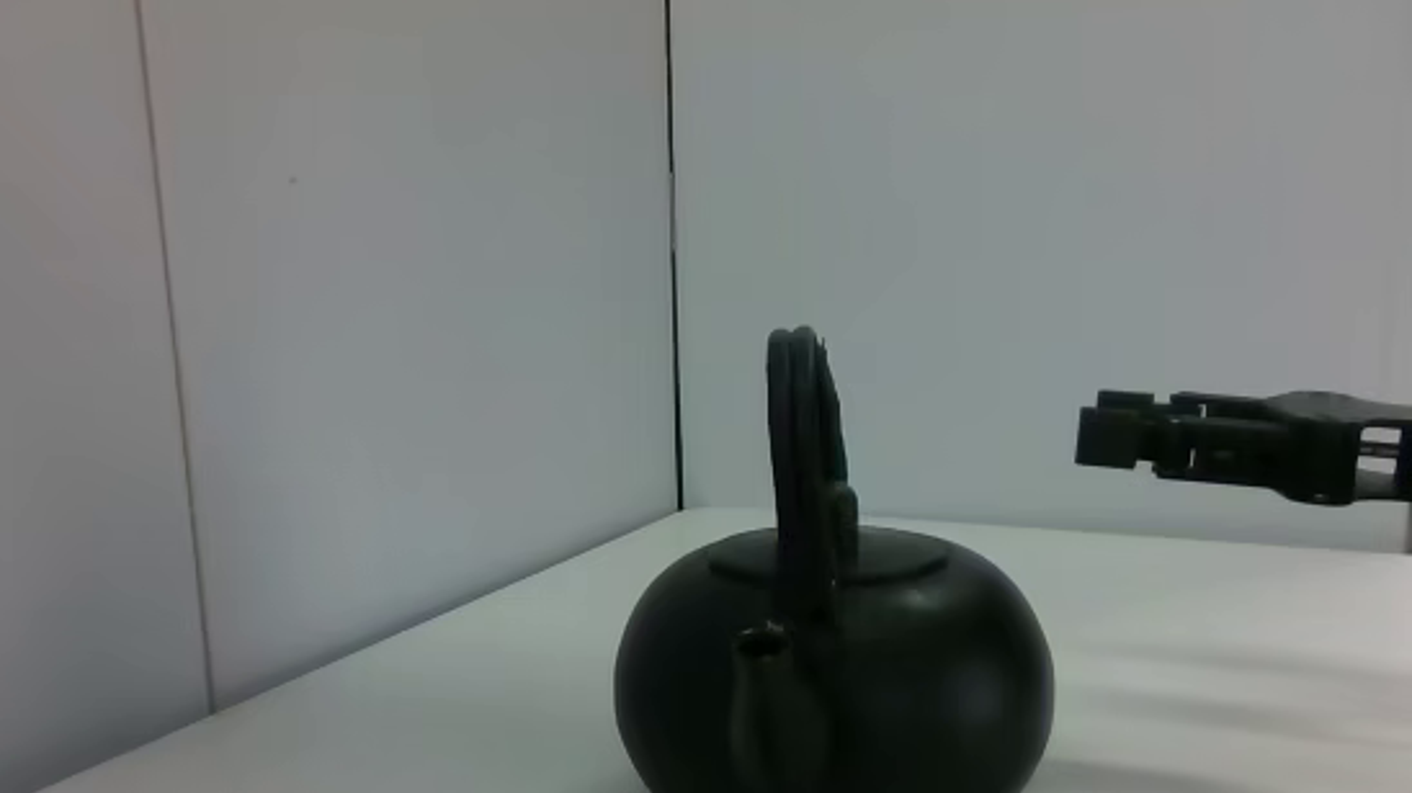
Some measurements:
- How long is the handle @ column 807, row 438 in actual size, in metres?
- Roughly 0.085 metres.
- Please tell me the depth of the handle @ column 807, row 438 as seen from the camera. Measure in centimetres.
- Roughly 44.3 centimetres.
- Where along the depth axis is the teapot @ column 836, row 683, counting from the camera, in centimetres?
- Roughly 43.3 centimetres.
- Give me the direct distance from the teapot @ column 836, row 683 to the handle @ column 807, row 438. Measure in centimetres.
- Roughly 6.9 centimetres.
